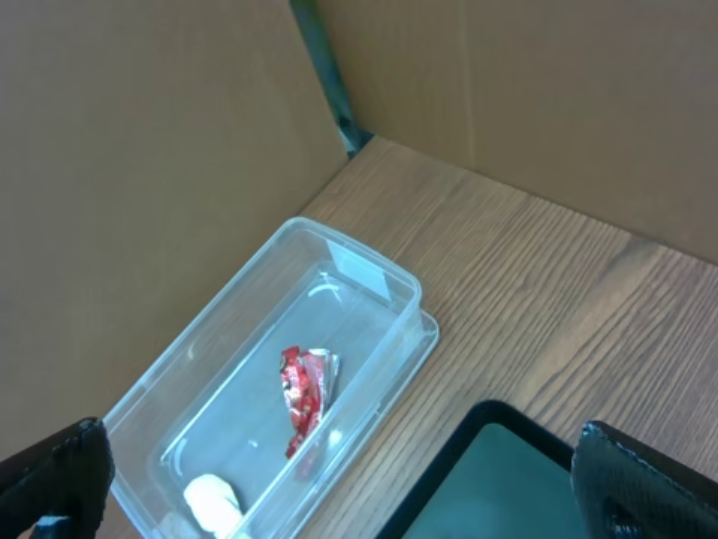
The estimated distance from the surface at <473, 111> to the surface at <355, 142> is 9.0 inches.
Depth-wise, of the surface at <290, 123> and the surface at <455, 32>, the nearer is the surface at <455, 32>.
In terms of distance to the camera, between the surface at <71, 506> and the surface at <135, 241> the larger belongs to the surface at <135, 241>.
